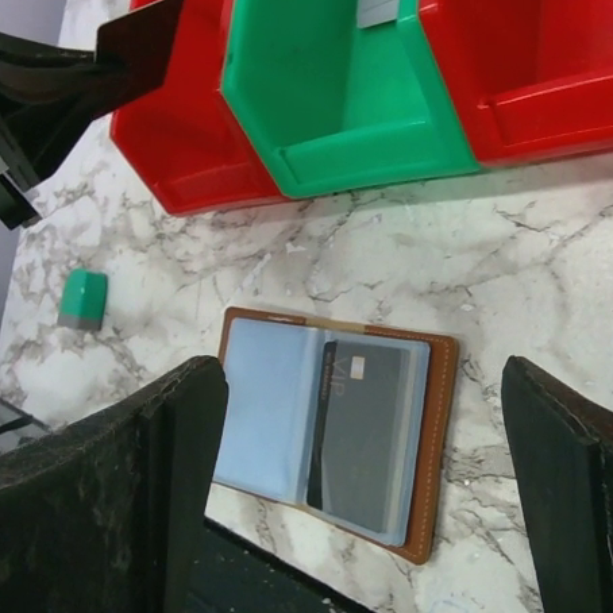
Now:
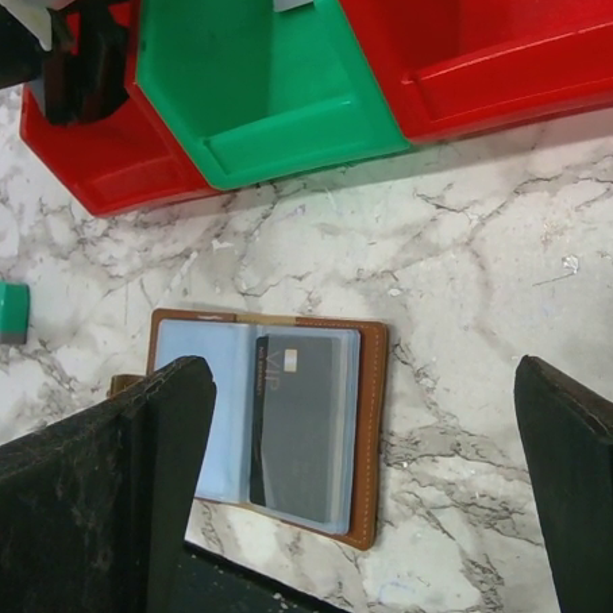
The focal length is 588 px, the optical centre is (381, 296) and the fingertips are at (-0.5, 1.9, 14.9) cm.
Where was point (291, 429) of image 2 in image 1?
[353, 435]
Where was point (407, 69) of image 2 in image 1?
[483, 94]
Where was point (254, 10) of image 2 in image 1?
[337, 25]
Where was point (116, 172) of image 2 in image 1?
[195, 174]
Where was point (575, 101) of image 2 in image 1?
out of view
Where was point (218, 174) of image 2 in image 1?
[290, 184]
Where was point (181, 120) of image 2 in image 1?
[259, 130]
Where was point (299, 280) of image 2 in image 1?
[370, 288]
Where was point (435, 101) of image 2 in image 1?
[510, 127]
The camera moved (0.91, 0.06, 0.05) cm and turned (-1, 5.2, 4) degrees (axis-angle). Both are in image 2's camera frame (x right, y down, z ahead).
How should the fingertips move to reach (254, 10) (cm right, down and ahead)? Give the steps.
Same point in image 1: (337, 25)
Lens distortion: small
Without the rotation = (337, 25) rotated by (1, -5.2, -4) degrees = (263, 15)
Shift in x = 263 - 254 = 9 px, too small to triangulate
Depth by eye ≈ 33.4 cm
Right of the camera ≈ -7.3 cm
Down from the camera ≈ -16.4 cm
Offset = (right, down, depth) - fingertips = (-7.3, -16.4, 33.4) - (-0.5, 1.9, 14.9) = (-6.8, -18.3, 18.5) cm
If I closed now, would that point be between the fingertips? no
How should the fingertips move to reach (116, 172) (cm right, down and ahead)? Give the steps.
Same point in image 1: (195, 174)
Lens distortion: small
Without the rotation = (195, 174) rotated by (1, -5.2, -4) degrees = (125, 175)
Shift in x = 125 - 116 = 9 px, too small to triangulate
Depth by eye ≈ 33.9 cm
Right of the camera = (x - centre x) × depth / focal length = (116 - 381) × 33.9 / 588 = -15.3 cm
Down from the camera = (y - centre y) × depth / focal length = (172 - 296) × 33.9 / 588 = -7.1 cm
Offset = (right, down, depth) - fingertips = (-15.3, -7.1, 33.9) - (-0.5, 1.9, 14.9) = (-14.8, -9.0, 19.0) cm
If I closed now, would that point be between the fingertips? no
